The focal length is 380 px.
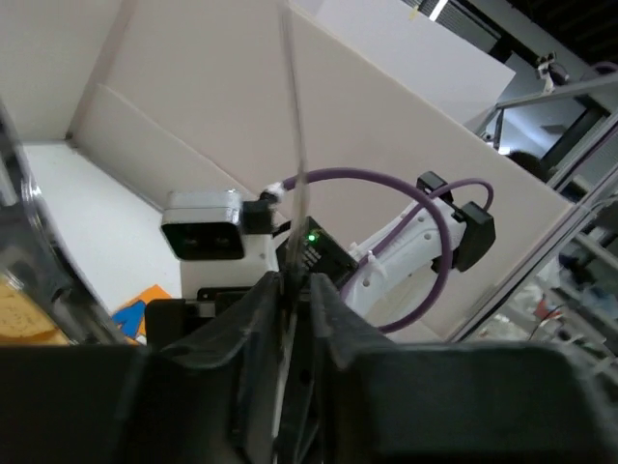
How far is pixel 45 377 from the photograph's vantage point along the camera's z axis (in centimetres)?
3.2

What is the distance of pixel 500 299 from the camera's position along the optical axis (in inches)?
33.16

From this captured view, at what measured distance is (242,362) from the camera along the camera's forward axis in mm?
64

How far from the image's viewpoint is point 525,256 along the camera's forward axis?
0.824 meters

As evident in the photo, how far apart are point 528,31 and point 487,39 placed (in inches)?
14.47

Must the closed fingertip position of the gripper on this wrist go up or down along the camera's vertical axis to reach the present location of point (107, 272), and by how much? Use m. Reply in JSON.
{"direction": "down", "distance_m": 0.038}

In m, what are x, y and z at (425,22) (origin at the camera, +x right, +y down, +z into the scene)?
(0.575, -1.086, 1.896)

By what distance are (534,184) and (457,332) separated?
36.9 cm

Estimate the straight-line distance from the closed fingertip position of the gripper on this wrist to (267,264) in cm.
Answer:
8.1

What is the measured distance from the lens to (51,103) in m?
0.786

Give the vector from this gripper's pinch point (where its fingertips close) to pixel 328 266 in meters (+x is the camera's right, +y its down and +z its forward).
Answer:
(0.019, 0.006, 0.149)

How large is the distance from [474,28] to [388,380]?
4.376 m

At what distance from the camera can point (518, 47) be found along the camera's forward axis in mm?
3577

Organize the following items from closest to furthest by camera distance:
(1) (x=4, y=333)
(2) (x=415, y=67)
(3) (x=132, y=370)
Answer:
(3) (x=132, y=370)
(1) (x=4, y=333)
(2) (x=415, y=67)

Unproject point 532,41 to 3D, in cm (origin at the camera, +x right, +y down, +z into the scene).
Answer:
(209.1, -185.8, 353.8)

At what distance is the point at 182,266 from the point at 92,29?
784mm

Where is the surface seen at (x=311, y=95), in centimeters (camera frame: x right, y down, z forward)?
(-0.1, -30.0, 79.7)

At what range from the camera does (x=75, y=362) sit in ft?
0.107

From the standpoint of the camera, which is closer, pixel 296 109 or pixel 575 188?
pixel 296 109

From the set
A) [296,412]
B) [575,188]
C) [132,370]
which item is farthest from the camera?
[575,188]

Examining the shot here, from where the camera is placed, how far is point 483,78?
1917mm

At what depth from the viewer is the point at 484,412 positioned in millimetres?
30

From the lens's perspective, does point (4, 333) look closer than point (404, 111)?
Yes

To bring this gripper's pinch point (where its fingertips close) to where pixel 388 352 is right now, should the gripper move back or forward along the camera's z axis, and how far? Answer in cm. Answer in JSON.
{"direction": "back", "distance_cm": 11.6}

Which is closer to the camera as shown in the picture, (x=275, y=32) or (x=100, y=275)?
(x=100, y=275)

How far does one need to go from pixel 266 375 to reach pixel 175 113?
88.0 centimetres

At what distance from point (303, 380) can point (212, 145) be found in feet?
2.486
